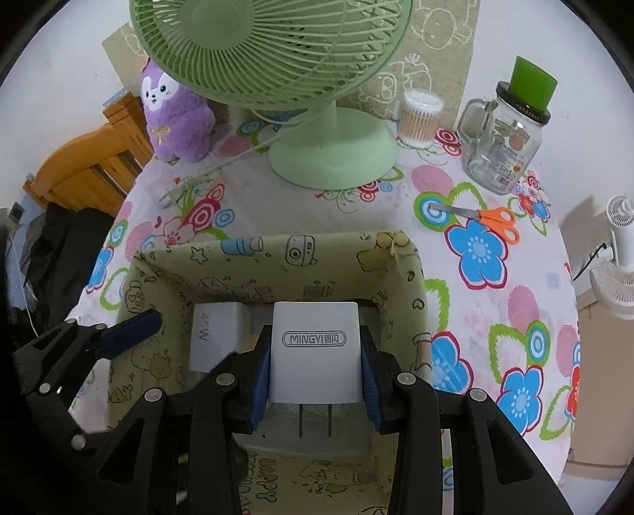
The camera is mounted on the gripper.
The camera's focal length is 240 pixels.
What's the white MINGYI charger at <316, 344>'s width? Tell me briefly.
Close to 3.7 cm.
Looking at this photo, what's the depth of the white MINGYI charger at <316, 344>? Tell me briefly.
9.8 cm, roughly.
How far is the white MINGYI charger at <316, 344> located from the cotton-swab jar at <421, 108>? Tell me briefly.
Somewhere around 30.0 cm.
